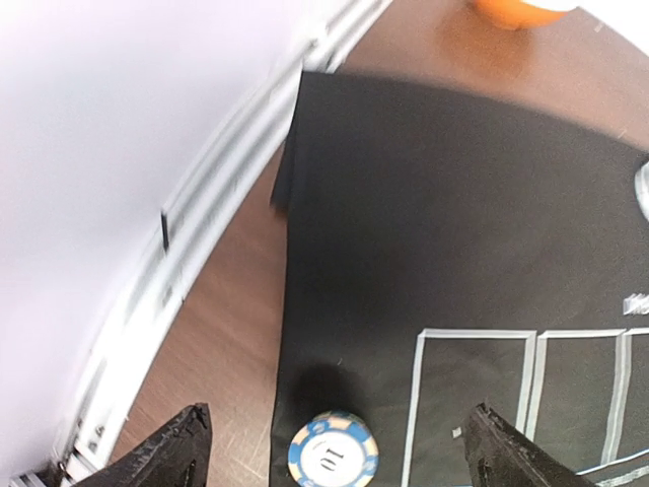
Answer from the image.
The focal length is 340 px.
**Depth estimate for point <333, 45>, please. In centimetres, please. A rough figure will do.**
Estimated at 24 centimetres.

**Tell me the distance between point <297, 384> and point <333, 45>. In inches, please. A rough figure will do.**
The distance is about 10 inches.

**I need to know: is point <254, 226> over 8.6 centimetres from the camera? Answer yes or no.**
yes

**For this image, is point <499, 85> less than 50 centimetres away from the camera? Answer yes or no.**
yes

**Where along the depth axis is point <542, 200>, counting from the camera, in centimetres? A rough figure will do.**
It's about 19 centimetres away.

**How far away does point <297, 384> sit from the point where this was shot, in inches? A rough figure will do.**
Point <297, 384> sits about 7 inches away.

